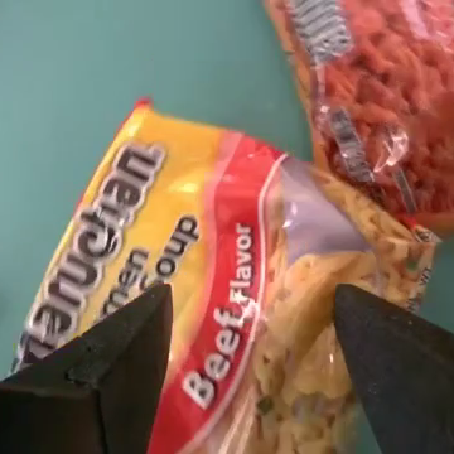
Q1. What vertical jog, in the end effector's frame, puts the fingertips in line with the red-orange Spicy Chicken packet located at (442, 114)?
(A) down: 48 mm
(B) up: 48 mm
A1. B

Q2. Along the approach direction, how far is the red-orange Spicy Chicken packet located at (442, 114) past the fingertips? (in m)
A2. 0.007 m

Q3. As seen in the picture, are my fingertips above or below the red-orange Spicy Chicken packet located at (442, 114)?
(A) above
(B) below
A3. B

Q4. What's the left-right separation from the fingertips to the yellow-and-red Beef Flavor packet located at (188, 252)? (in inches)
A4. left: 0.7 in

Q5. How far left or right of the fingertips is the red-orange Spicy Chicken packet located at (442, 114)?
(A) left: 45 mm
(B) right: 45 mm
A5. B

